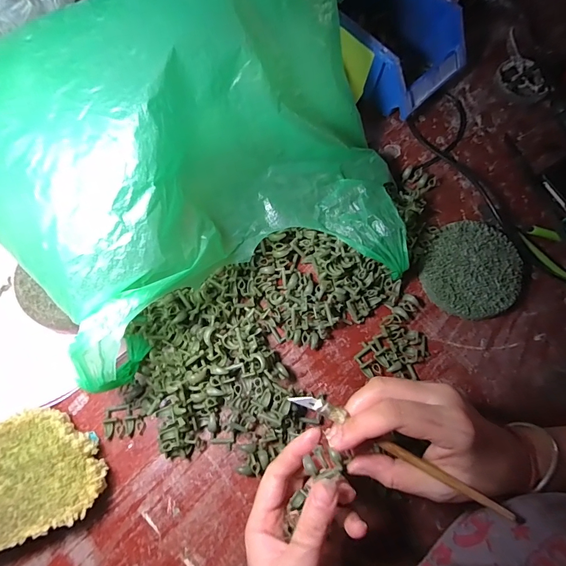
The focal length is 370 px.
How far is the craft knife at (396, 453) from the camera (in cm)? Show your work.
Edge pixels: (309, 396), (518, 522)
Real span parallel to the image plane ~ 16.6 cm
Span in the image = sqrt((518 - 309)**2 + (522 - 396)**2) = 244 px
Distance from the camera = focal length * real span / span in the image = 370 * 16.6 / 244 = 25.2 cm
